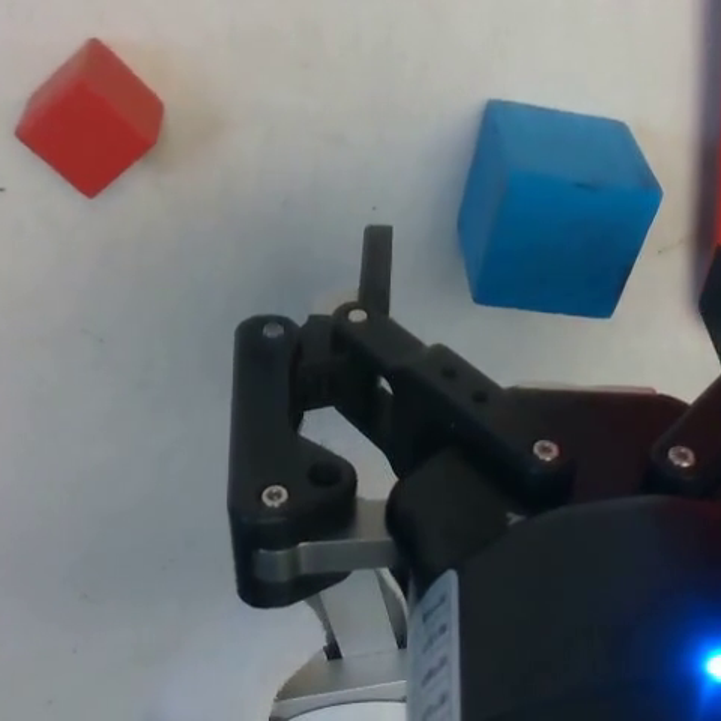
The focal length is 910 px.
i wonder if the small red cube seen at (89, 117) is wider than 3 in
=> no
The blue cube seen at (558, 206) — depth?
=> 11 in
